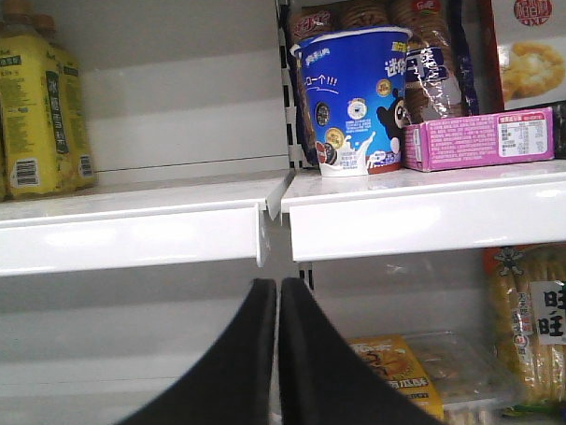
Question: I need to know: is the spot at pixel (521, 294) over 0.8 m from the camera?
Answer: no

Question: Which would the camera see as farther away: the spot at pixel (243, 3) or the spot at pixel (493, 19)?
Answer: the spot at pixel (243, 3)

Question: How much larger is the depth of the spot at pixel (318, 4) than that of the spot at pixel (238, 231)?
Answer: 0.300 m

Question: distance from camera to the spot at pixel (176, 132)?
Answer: 0.612 m

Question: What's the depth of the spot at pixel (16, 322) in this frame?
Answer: 0.676 m

